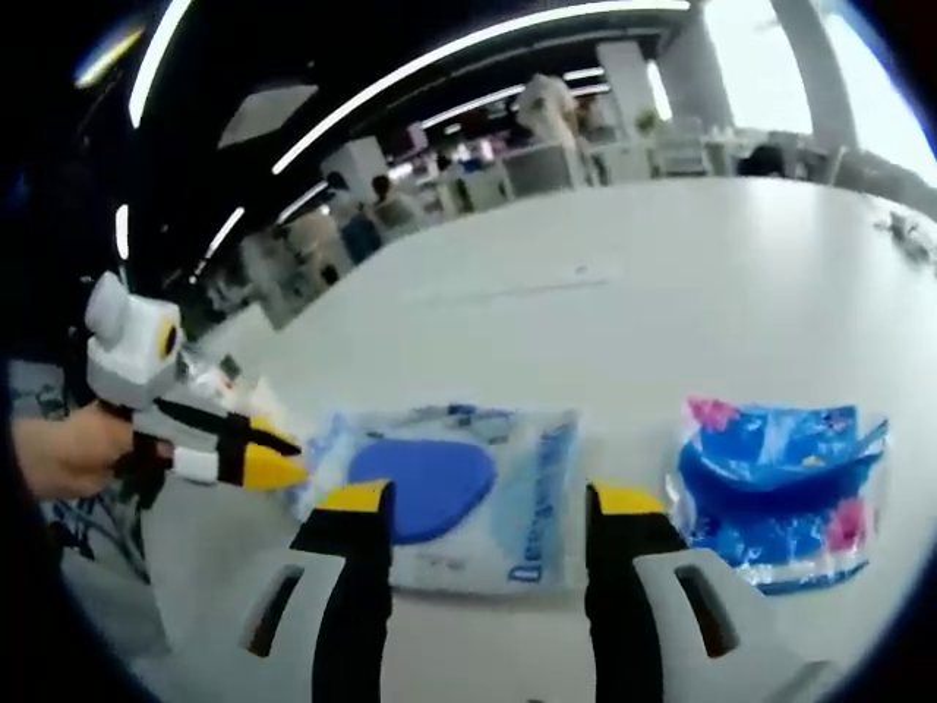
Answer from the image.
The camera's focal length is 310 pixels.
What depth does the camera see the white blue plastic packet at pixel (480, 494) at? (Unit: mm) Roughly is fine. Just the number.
154
